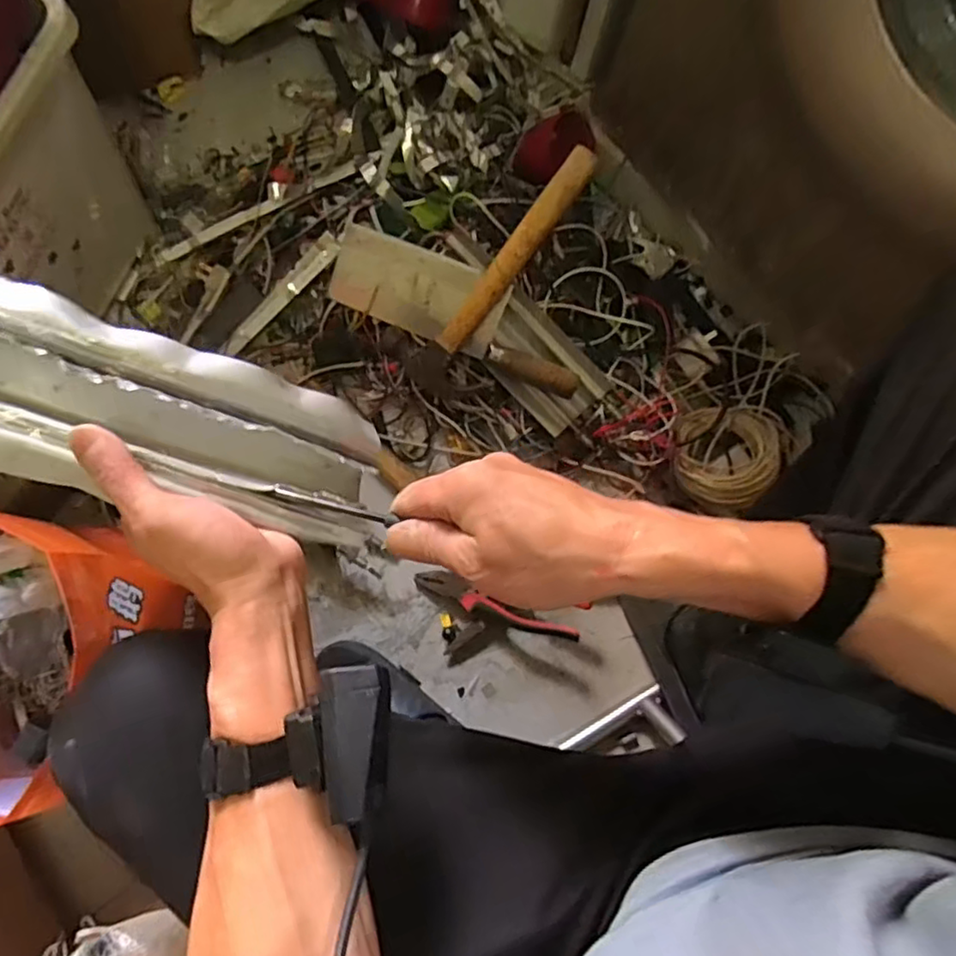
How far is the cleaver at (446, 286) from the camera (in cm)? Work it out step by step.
Endpoints: (331, 278), (579, 383)
Actual size ≈ 31.9 cm
Apparent size = √((579 - 331)² + (383 - 278)²) = 269 px
Focal length ≈ 660 px
Depth = focal length × actual size / apparent size = 660 × 31.9 / 269 = 78.3 cm
